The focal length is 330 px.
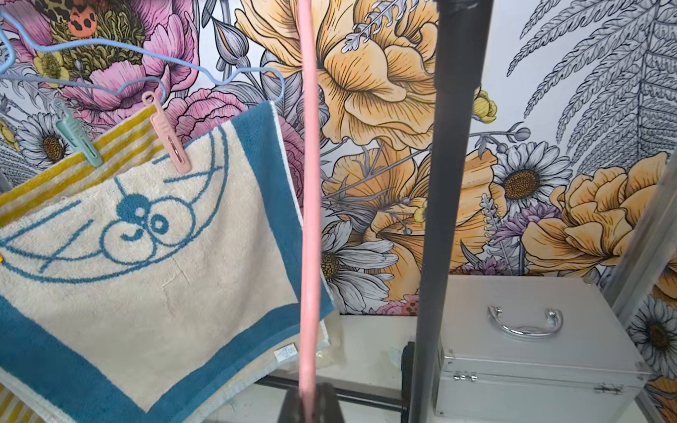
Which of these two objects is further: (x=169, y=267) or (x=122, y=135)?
(x=122, y=135)

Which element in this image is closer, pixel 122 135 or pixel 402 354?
pixel 122 135

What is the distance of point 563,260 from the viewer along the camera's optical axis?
654 millimetres

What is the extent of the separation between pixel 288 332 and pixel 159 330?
19.1cm

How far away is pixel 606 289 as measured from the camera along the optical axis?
682 mm

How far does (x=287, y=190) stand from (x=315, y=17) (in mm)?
229

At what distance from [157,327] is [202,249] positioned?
104 mm

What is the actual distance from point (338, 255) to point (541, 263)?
1.242 feet

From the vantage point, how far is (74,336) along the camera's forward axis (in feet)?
1.054

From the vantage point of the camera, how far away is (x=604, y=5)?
0.431m

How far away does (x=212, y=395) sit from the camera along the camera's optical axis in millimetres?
476

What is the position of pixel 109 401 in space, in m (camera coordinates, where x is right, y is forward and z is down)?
(-0.275, 0.372, 0.211)

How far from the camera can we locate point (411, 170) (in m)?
0.565

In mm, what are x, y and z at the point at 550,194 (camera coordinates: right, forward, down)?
(342, 579, -25)

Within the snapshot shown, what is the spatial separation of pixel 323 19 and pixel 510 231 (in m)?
0.461

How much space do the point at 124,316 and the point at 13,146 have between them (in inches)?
19.87

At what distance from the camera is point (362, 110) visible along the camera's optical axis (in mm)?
514

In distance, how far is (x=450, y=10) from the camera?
17.2cm

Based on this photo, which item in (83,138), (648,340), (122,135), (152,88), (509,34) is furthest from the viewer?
(648,340)

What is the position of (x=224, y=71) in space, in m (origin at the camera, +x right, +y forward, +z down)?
(-0.176, 0.489, -0.198)

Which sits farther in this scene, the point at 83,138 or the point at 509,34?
the point at 509,34

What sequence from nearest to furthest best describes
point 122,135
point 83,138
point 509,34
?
point 83,138
point 122,135
point 509,34

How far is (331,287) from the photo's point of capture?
74.1 cm
